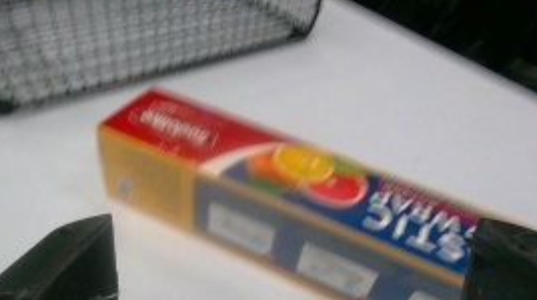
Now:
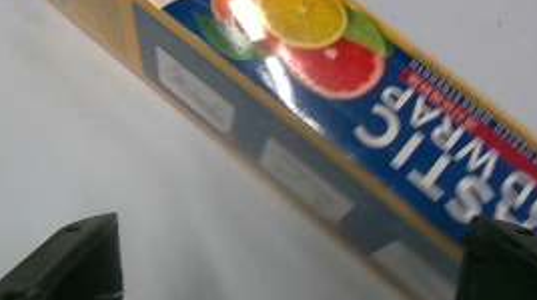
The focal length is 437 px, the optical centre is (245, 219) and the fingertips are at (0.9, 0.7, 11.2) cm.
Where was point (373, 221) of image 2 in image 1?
[393, 282]
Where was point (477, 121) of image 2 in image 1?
[437, 201]
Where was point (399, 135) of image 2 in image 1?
[393, 218]
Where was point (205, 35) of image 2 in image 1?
[252, 183]
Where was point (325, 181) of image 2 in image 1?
[352, 262]
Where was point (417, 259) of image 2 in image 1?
out of view
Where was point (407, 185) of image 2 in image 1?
[407, 247]
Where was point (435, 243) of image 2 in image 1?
[443, 279]
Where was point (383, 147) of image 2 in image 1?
[383, 228]
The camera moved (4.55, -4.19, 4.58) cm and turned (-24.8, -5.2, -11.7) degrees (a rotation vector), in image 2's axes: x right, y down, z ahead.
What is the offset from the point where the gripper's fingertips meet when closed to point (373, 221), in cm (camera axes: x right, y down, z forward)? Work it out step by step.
In image 1: (393, 282)
Lens distortion: small
With the camera's turn undone = (393, 282) rotated by (24.8, 5.2, 11.7) degrees = (445, 124)
Disparity in y = 124 − 221 = -97 px
Pixels from centre = 124 − 219 = -95 px
Depth = (focal length × move down − pixels from centre × move ahead) / disparity = (437 × (-4.19) − (-95) × 4.58) / (-97) = (-1831.03 − (-435.1)) / (-97) = -1395.93 / (-97) = 14.4 cm
Right of the camera = (x − centre x) × depth / focal length = (373 − 245) × 14.4 / 437 = 4.2 cm
Down from the camera = (y − centre y) × depth / focal length = (221 − 219) × 14.4 / 437 = 0.1 cm
From the fingertips = (right, down, depth) − fingertips = (4.2, 0.1, 14.4) − (0.9, 0.7, 11.2) = (3.3, -0.6, 3.2) cm
If I closed now, would that point be between the fingertips? no
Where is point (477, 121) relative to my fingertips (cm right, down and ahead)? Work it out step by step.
In image 1: (437, 201)
Lens distortion: small
With the camera's turn undone = (437, 201) rotated by (24.8, 5.2, 11.7) degrees = (530, 43)
Disparity in y = 43 − 121 = -78 px
Pixels from centre = 43 − 219 = -176 px
Depth = (focal length × move down − pixels from centre × move ahead) / disparity = (437 × (-4.19) − (-176) × 4.58) / (-78) = (-1831.03 − (-806.08)) / (-78) = -1024.95 / (-78) = 13.1 cm
Right of the camera = (x − centre x) × depth / focal length = (477 − 245) × 13.1 / 437 = 7.0 cm
Down from the camera = (y − centre y) × depth / focal length = (121 − 219) × 13.1 / 437 = -2.9 cm
From the fingertips = (right, down, depth) − fingertips = (7.0, -2.9, 13.1) − (0.9, 0.7, 11.2) = (6.1, -3.6, 1.9) cm
If I closed now, would that point be between the fingertips? no
